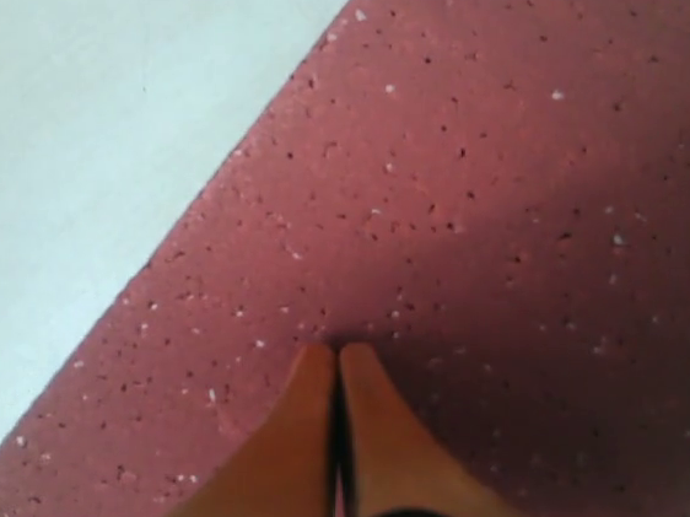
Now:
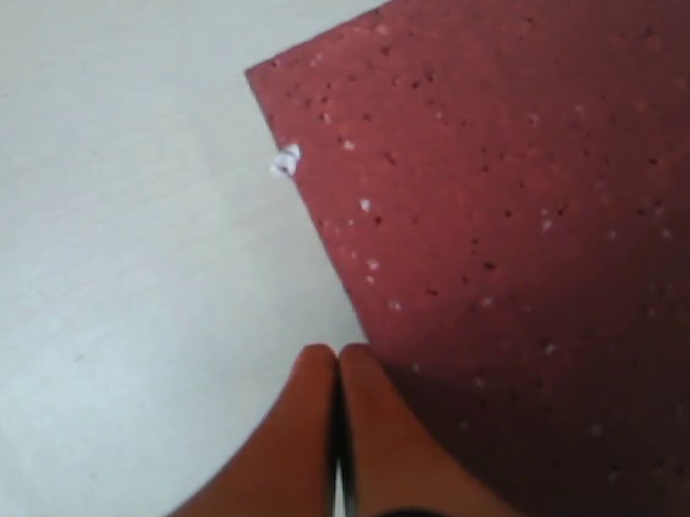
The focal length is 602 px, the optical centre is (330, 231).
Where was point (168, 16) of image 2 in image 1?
[1, 199]
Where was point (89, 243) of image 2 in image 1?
out of view
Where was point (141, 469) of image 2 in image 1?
out of view
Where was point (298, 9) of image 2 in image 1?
[106, 167]
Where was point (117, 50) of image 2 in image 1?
out of view
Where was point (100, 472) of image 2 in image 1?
out of view
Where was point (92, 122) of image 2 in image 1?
out of view
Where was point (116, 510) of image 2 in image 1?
out of view
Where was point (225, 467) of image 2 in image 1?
on the gripper
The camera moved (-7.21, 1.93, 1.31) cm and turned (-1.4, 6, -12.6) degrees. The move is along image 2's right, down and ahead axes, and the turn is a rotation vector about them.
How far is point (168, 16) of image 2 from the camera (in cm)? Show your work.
In image 1: (1, 199)
Lens distortion: small
Corrected for the turn = (1, 199) rotated by (1.4, -6, 12.6) degrees = (-69, 99)
Disparity in x = -69 - 168 = -237 px
Pixels from centre = -69 - 330 = -399 px
Depth = (focal length * move right - pixels from centre * move ahead) / disparity = (602 * (-7.21) - (-399) * 1.31) / (-237) = (-4340.42 - (-522.69)) / (-237) = -3817.73 / (-237) = 16.1 cm
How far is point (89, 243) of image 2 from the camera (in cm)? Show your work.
In image 1: out of view, so can't triangulate
Estimated depth: about 16.1 cm
